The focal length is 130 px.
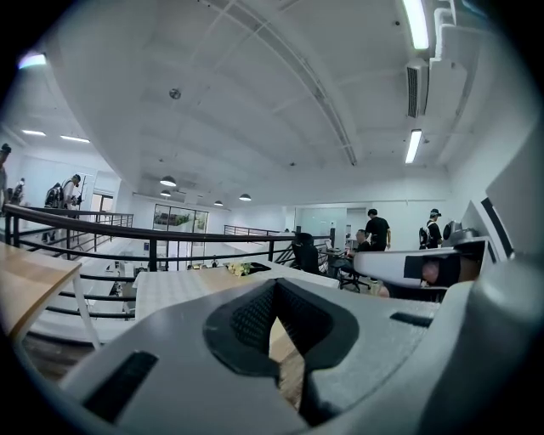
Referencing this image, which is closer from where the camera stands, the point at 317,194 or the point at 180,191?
the point at 317,194

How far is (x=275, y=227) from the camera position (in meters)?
5.701

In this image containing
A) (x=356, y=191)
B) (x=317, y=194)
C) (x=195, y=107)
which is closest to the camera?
(x=195, y=107)

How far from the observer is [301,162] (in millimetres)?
4490

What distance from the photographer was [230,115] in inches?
99.57

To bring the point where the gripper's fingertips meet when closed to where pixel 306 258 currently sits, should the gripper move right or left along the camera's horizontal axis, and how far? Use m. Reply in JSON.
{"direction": "right", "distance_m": 0.415}

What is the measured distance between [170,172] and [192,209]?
216.5 cm

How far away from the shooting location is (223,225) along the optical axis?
6644mm

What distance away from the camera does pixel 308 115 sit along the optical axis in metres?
2.422

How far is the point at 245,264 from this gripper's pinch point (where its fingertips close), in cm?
94.7

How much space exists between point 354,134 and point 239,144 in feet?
10.502

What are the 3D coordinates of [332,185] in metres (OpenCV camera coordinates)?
(2.048, -1.030, 4.184)

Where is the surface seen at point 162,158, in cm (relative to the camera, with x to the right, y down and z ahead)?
(-422.9, -217.6, 379.2)

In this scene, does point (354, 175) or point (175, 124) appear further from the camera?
point (354, 175)

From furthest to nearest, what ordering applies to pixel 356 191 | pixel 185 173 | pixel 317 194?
1. pixel 185 173
2. pixel 317 194
3. pixel 356 191

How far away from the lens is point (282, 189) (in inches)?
218.25

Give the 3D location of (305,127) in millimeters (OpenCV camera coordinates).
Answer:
(792, -2195, 2790)

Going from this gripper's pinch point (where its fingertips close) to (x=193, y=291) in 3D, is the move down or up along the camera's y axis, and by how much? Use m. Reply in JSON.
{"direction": "down", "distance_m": 0.354}

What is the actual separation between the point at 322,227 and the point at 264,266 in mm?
5076

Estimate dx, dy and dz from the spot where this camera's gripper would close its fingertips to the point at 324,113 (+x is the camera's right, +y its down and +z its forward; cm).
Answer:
(97.1, -202.9, 190.9)

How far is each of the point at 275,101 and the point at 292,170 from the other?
312.6 cm

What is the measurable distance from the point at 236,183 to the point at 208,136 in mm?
3400

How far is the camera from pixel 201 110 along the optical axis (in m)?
2.244

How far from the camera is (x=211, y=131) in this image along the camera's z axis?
296.5cm

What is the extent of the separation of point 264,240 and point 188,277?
3.535ft

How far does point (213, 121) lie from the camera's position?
264.9 centimetres

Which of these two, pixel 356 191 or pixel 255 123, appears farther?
pixel 356 191
